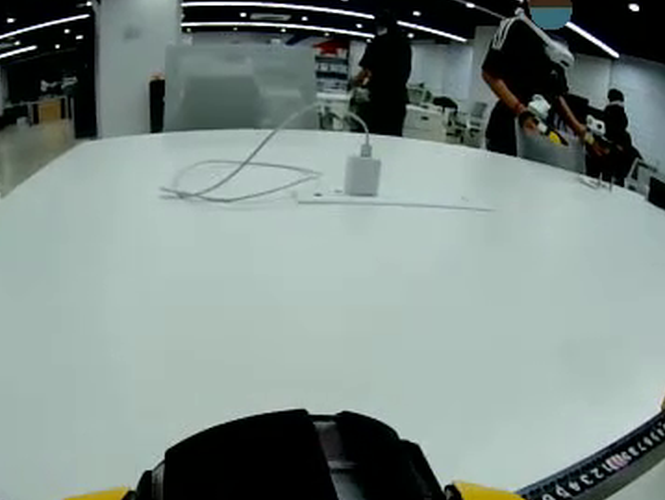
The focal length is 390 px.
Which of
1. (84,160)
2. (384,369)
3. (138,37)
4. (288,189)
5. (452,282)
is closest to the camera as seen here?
(384,369)

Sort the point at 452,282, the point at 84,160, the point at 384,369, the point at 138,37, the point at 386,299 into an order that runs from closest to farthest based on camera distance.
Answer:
the point at 384,369 → the point at 386,299 → the point at 452,282 → the point at 84,160 → the point at 138,37

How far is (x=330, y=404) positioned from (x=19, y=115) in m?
6.187

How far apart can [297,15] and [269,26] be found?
1.560 ft

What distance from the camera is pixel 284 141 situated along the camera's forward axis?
88.1 cm

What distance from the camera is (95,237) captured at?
1.155 feet

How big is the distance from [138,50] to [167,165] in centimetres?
460.6

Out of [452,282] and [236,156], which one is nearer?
[452,282]

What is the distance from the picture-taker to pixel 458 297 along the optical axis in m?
0.319

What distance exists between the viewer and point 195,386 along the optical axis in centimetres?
19.6

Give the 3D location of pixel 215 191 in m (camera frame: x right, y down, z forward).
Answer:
(-0.154, -0.081, 0.507)

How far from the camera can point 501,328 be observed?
0.284 metres

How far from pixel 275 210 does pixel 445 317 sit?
0.246 metres

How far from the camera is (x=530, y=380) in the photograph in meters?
0.231

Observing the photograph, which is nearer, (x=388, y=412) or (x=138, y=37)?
(x=388, y=412)

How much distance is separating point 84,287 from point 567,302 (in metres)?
0.439

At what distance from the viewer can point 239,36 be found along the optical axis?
17.914 feet

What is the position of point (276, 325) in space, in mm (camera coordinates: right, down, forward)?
(-37, 50, 256)

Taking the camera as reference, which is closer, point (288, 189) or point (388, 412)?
point (388, 412)

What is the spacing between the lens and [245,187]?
0.526 metres

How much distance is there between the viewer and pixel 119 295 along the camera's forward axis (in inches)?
10.44

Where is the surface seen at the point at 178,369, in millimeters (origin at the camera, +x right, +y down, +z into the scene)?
(-88, 67, 205)

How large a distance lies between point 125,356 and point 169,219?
0.229m
